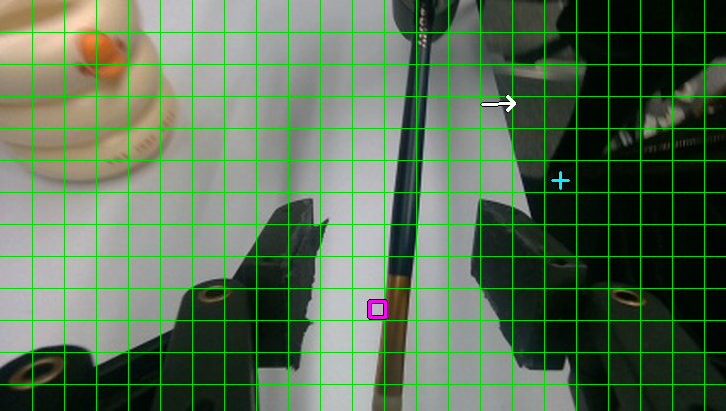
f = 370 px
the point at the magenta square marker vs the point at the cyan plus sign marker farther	point at the cyan plus sign marker
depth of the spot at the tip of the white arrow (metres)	1.261
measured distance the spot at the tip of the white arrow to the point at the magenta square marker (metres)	1.228
